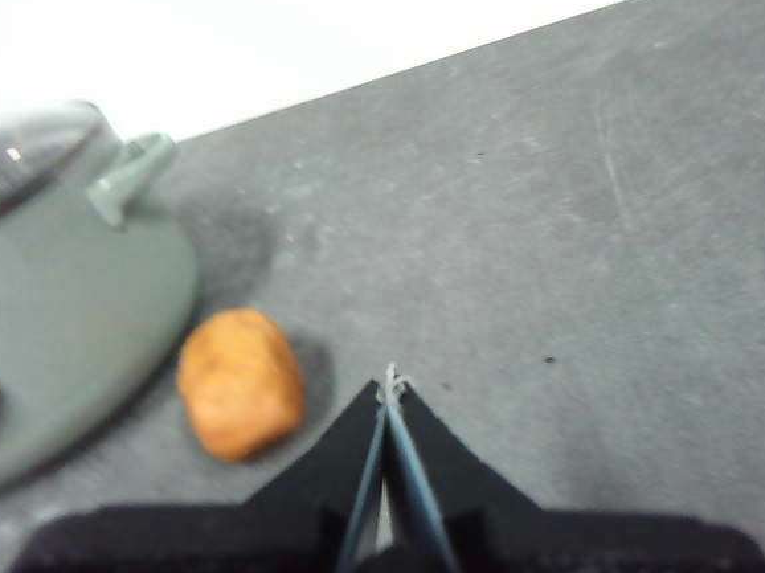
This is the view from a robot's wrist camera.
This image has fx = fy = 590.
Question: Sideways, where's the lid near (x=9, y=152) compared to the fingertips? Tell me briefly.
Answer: Probably 26.7 cm to the left.

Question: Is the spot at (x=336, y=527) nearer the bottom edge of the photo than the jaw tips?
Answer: Yes.

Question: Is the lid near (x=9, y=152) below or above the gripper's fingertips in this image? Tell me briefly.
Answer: In the image, the lid near (x=9, y=152) is above the gripper's fingertips.

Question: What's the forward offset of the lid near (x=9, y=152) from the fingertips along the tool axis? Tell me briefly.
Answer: Approx. 30.7 cm.

